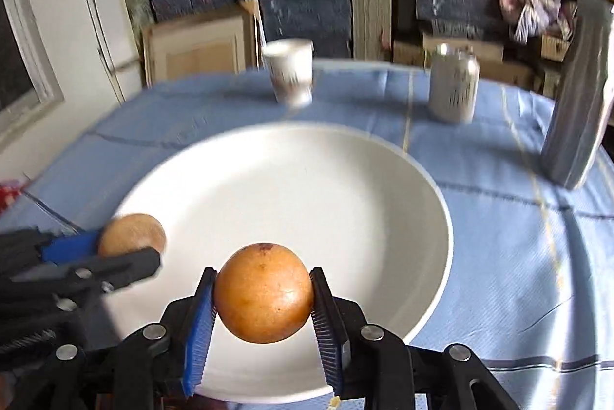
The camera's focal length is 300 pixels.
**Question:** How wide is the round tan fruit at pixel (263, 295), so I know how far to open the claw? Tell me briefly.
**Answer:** Approximately 1.4 inches.

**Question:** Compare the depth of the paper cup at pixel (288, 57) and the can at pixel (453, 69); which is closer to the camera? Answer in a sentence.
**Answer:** It looks like the can is nearer.

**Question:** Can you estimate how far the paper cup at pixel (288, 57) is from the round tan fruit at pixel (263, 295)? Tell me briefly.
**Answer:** Best guess: 13.6 inches.

